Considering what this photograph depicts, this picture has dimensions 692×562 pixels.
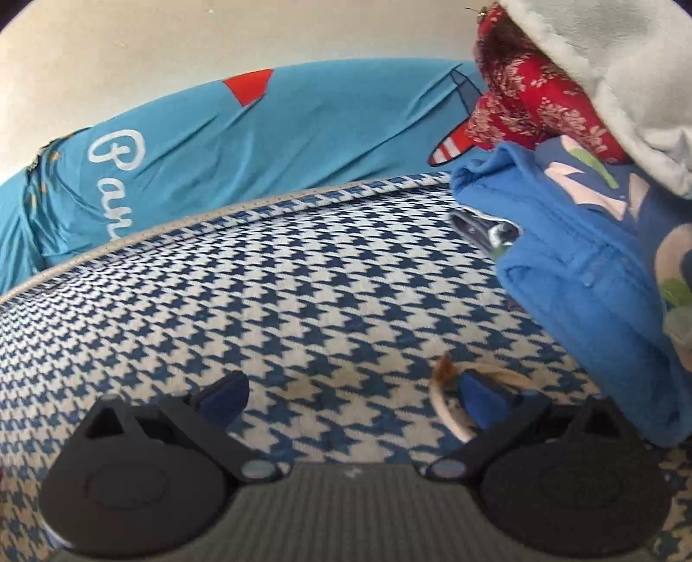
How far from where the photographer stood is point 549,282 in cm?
16.3

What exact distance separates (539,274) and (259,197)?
0.289 metres

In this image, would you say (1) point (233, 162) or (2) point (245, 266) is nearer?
(2) point (245, 266)

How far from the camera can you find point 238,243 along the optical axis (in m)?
0.279

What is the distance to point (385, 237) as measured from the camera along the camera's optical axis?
261 millimetres

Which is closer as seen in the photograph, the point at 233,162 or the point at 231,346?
the point at 231,346

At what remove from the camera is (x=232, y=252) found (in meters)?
0.266

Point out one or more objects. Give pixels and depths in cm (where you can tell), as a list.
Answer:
- white pillow (627, 65)
- red floral fabric (532, 104): 19.2 cm

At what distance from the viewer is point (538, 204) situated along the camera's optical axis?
0.179 meters

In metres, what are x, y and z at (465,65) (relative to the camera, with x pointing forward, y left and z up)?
(0.339, -0.153, 0.322)

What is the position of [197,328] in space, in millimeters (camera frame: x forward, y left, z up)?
(194, 104, -20)

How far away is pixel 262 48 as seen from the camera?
32.8cm

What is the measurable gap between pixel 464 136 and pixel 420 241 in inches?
8.91

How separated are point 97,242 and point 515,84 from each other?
470mm

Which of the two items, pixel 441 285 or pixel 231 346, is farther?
pixel 441 285

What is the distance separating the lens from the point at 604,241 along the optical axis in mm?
136

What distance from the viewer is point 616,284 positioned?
127 millimetres

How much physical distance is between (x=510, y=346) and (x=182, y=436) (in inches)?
6.25
